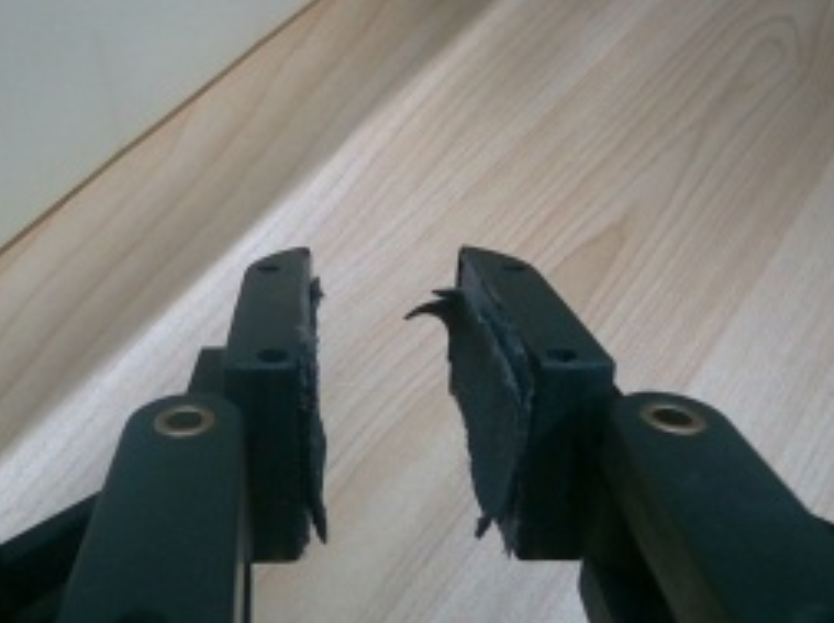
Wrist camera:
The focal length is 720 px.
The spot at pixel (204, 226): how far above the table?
Roughly 0.000 m
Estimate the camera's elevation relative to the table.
Roughly 0.167 m
